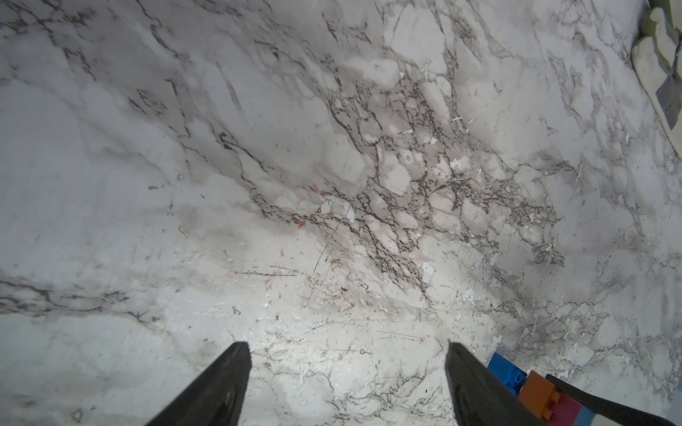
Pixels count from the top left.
**How far past the fingertips, in the pointing direction, is the bricks at (539, 397)? Roughly is fine.**
Along where the gripper points, the separation between its tips and the bricks at (539, 397) is 6 cm.

**To aim at the bricks at (539, 397), where should the TCP go, across and up or down? Roughly is fine.**
The end effector points straight at the bricks at (539, 397) after shifting 17 cm to the right and 14 cm down.

